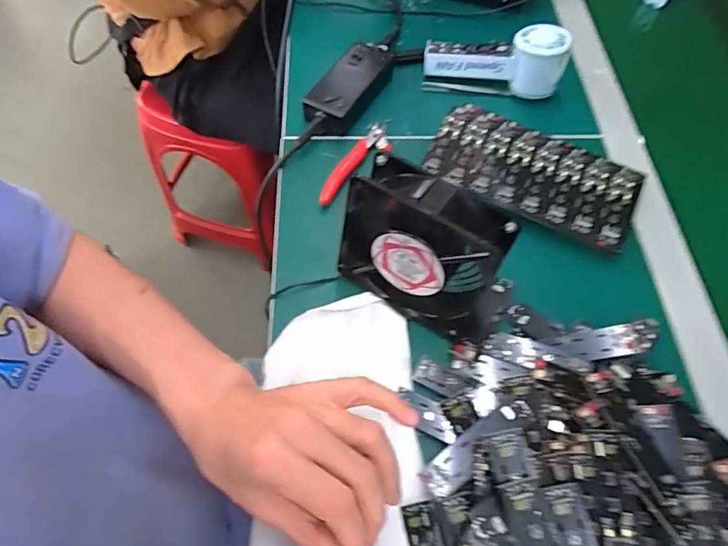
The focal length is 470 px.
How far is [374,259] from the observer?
37.6 cm

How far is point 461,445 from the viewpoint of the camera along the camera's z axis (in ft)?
1.121

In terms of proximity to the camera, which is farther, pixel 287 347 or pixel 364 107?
pixel 364 107

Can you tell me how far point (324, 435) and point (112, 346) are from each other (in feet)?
0.547

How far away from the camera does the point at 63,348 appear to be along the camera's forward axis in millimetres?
294

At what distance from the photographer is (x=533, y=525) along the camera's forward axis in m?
0.291

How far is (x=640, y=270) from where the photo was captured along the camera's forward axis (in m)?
0.428

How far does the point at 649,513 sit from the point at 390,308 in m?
0.227

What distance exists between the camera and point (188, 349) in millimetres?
330

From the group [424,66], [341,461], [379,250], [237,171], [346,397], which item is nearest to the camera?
[341,461]

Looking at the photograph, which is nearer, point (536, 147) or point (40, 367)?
point (40, 367)

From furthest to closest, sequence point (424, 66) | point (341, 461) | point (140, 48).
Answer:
point (140, 48), point (424, 66), point (341, 461)

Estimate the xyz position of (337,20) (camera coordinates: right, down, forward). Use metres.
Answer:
(-0.034, -0.326, 0.603)

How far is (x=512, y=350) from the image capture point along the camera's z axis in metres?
0.389

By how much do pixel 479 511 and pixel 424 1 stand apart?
0.610 meters

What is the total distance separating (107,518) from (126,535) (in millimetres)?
23

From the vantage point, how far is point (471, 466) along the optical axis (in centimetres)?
33.6

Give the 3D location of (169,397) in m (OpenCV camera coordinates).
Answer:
(-0.128, 0.082, 0.310)

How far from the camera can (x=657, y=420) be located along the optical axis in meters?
0.339

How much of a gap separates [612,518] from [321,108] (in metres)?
0.424

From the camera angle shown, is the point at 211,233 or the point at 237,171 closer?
the point at 237,171

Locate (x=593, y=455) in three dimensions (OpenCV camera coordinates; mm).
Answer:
(148, 118, 310)

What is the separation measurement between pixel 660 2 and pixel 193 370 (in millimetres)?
754
